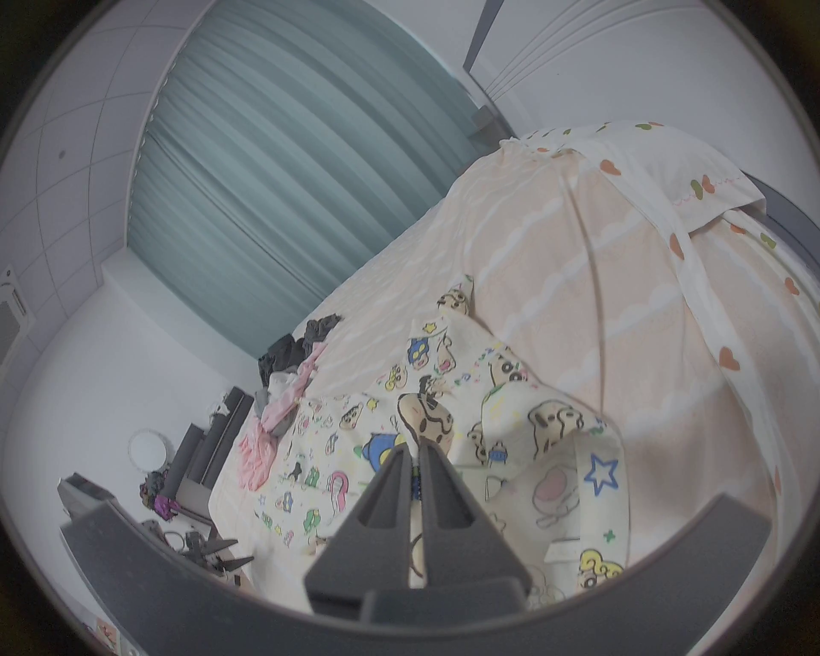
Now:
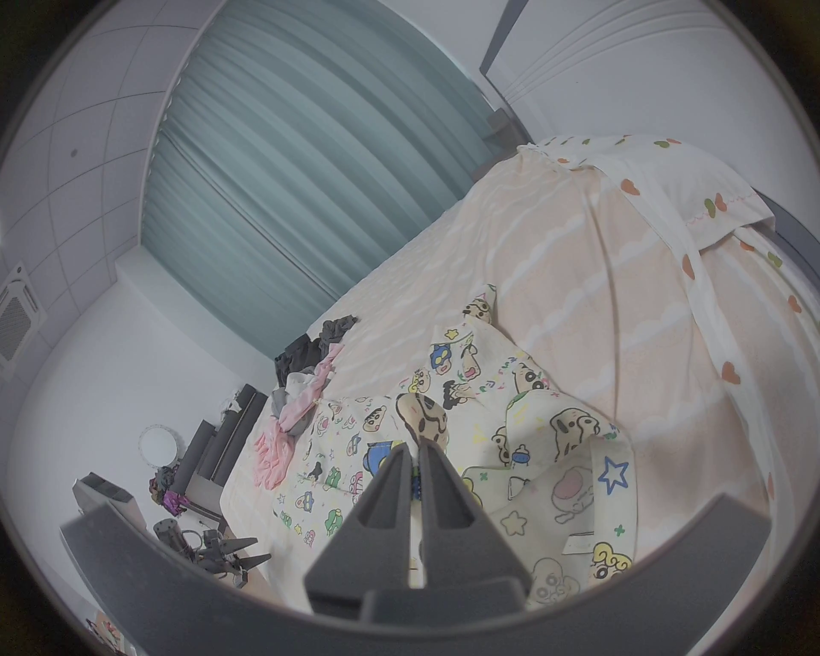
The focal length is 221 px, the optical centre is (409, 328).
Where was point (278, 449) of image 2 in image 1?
[261, 449]
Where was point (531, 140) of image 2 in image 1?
[514, 135]
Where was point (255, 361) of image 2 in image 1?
[242, 363]
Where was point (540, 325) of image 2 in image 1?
[518, 313]
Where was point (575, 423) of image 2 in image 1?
[556, 417]
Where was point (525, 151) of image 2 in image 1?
[507, 145]
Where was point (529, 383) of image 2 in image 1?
[506, 375]
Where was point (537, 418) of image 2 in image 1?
[514, 412]
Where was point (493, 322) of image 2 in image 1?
[469, 313]
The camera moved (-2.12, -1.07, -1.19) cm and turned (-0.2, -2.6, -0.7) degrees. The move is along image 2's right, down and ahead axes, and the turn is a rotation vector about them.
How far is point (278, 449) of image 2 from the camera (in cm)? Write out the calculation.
Same point in image 1: (261, 449)
Lens distortion: too large to triangulate
Depth ≈ 51.3 cm
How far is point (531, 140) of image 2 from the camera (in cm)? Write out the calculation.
Same point in image 1: (514, 135)
Lens distortion: too large to triangulate
Depth ≈ 71.5 cm
